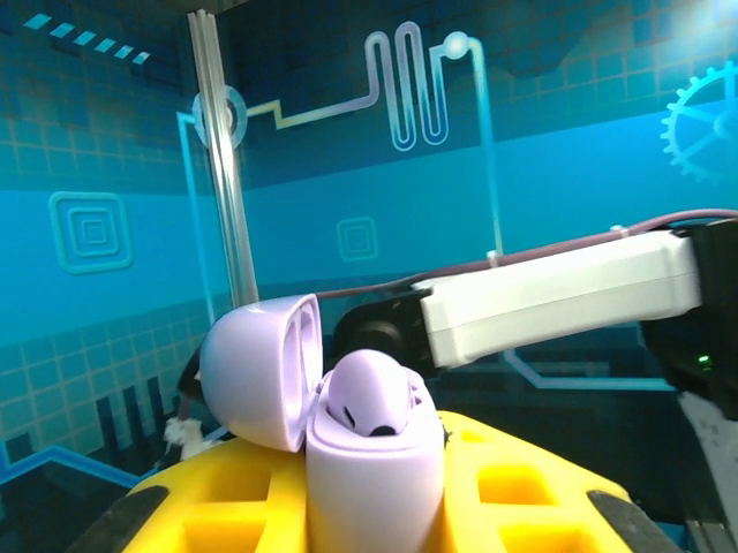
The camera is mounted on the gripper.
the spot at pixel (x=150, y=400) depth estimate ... 27.9 in
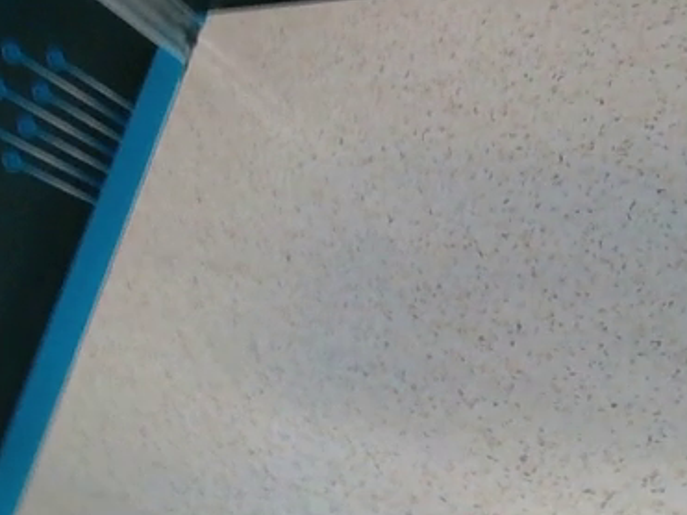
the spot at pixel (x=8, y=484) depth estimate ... 27.9 in
